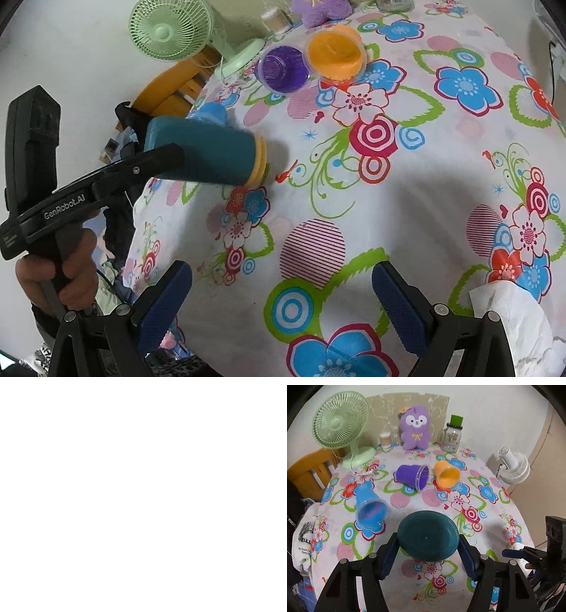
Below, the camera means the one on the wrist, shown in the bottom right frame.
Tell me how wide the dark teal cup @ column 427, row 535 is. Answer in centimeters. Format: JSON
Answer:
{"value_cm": 6.1}
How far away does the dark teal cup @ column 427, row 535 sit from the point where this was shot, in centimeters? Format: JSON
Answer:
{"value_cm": 9.7}
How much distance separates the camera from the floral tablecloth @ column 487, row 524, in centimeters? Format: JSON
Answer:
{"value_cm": 25.5}
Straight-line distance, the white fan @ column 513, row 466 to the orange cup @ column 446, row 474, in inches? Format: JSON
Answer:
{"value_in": 23.8}
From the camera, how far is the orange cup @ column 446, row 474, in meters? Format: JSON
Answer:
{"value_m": 0.325}
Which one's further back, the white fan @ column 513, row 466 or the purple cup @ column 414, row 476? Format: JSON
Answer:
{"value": "white fan"}
